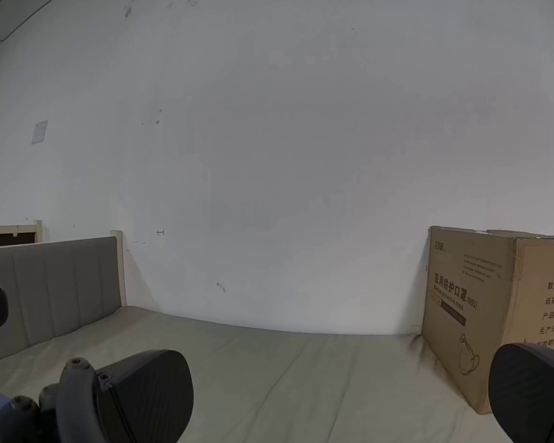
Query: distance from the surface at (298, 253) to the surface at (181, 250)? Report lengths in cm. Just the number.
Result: 56
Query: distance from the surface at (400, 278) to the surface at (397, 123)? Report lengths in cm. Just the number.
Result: 69
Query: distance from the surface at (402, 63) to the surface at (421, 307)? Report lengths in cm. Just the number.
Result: 115
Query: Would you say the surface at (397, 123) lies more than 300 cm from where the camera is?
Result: no
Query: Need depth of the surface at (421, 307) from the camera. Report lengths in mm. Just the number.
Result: 1036
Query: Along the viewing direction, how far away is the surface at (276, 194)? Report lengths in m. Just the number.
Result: 1.15
